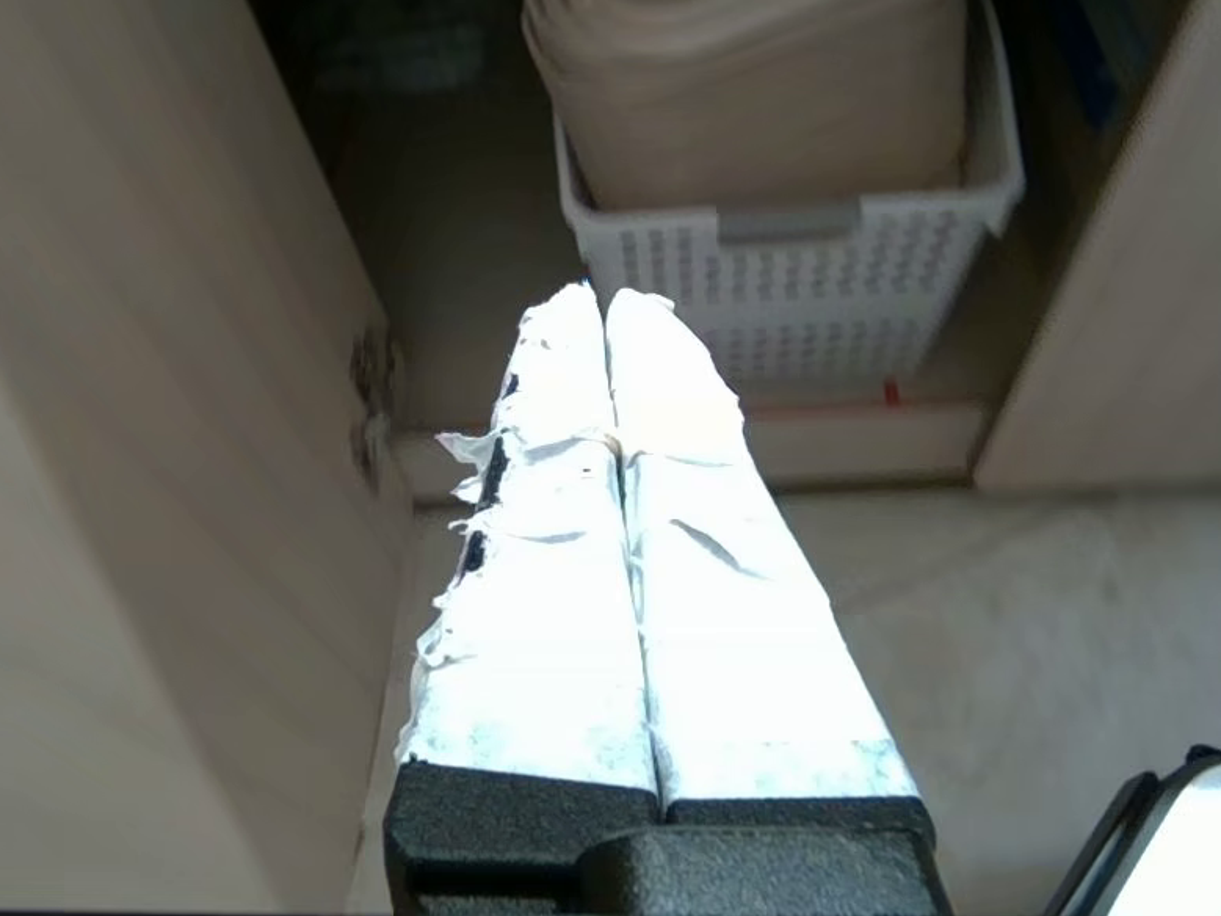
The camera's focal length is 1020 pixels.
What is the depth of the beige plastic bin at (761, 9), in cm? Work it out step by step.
Actual size: about 23.4 cm
Edges: (524, 16), (965, 4)
Apparent size = sqrt((965 - 524)^2 + (16 - 4)^2) = 441 px
Depth = focal length * actual size / apparent size = 1020 * 23.4 / 441 = 54.1 cm
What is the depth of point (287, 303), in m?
0.55
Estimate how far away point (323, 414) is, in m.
0.59
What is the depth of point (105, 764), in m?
0.39
